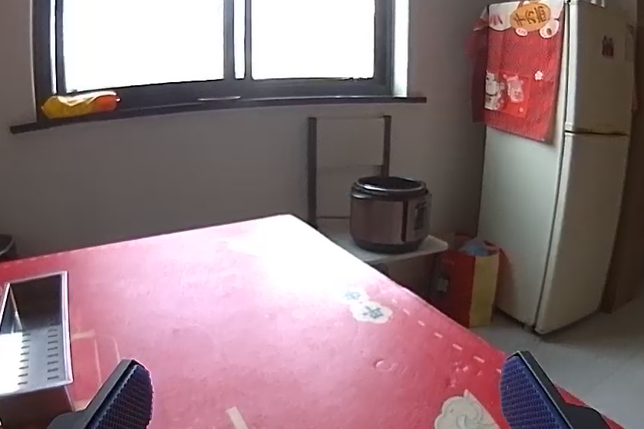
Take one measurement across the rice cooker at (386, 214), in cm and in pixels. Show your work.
Real span ≈ 26.6 cm
Edges: (350, 214), (429, 214)
Span in the image = 429 - 350 = 79 px
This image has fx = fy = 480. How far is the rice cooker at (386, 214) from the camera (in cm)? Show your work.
Depth = focal length × real span / span in the image = 480 × 26.6 / 79 = 161.6 cm
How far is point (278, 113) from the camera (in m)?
1.660
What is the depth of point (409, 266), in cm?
165.1
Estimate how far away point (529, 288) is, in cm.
184.2
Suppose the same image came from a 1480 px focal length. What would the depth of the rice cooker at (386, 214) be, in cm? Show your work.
Depth = focal length × real span / span in the image = 1480 × 26.6 / 79 = 498.3 cm
